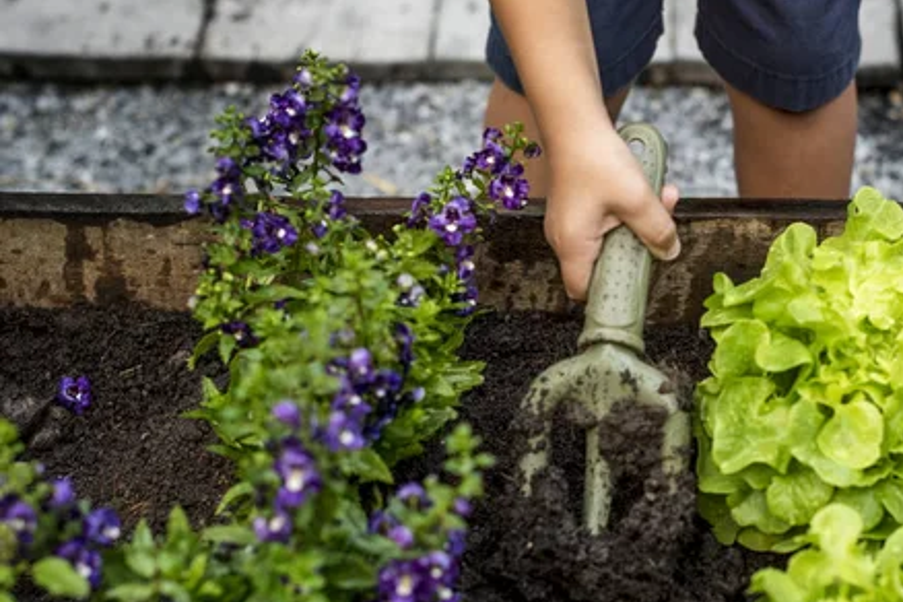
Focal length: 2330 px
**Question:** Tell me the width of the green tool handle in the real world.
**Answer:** 0.03m

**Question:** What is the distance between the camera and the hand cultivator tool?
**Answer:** 1.32m

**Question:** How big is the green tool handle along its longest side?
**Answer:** 0.13m

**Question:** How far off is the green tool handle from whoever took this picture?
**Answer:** 1.33m

